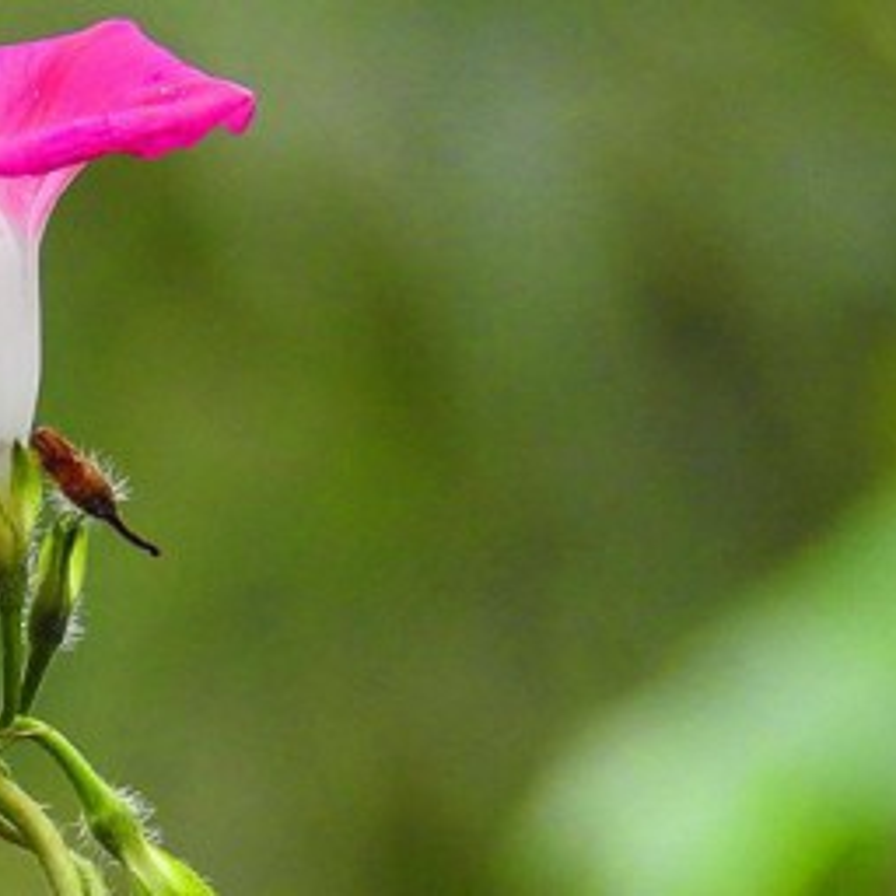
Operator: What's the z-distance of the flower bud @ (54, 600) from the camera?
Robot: about 42.8cm
